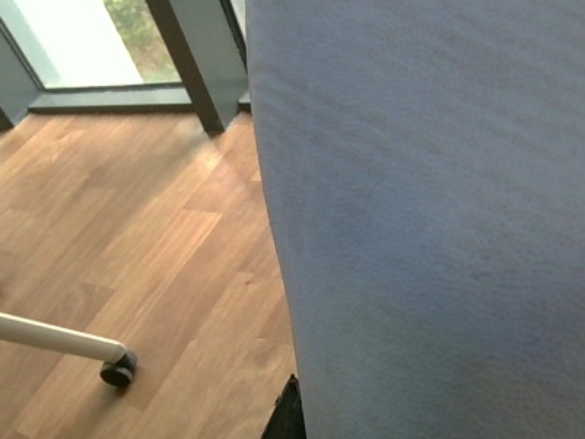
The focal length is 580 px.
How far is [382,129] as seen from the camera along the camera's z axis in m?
0.069

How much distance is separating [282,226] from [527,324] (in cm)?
3.3

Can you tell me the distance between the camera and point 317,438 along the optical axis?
2.83 inches

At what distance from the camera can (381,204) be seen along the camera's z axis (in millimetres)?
69

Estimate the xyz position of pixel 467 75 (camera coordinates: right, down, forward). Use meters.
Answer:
(0.020, -0.016, 0.069)

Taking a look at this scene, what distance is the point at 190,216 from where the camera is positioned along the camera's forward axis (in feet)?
3.879

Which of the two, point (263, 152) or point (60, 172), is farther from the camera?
point (60, 172)

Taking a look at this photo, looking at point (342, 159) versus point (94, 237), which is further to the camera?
point (94, 237)

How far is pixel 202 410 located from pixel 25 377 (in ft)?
1.189

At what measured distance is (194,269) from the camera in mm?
1043

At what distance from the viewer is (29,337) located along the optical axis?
0.740 m

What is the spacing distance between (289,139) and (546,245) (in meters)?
0.033

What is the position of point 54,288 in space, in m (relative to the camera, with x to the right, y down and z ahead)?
(-0.466, 0.134, 1.112)

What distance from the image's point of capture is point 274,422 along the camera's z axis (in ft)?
0.243

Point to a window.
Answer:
(78,5)

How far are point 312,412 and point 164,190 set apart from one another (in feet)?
4.133

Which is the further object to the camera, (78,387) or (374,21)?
(78,387)

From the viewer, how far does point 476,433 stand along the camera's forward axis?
65 millimetres
